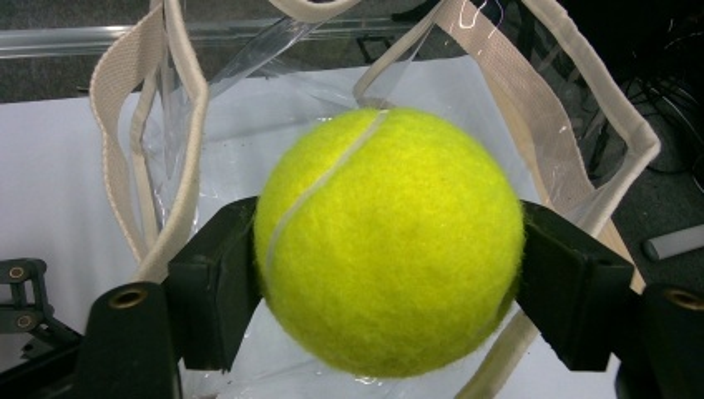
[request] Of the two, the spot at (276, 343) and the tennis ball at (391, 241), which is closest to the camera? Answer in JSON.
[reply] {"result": "tennis ball at (391, 241)"}
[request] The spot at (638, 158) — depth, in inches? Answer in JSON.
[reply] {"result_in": 5.5}
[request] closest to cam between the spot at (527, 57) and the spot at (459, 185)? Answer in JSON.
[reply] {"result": "spot at (459, 185)"}
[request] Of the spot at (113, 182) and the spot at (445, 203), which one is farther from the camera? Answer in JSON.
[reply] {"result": "spot at (113, 182)"}
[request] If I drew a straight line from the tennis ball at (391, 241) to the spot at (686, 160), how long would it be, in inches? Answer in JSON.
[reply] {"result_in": 70.0}
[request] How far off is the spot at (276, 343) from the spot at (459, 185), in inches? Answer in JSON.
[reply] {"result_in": 9.7}
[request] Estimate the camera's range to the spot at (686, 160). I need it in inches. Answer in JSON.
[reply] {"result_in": 52.5}
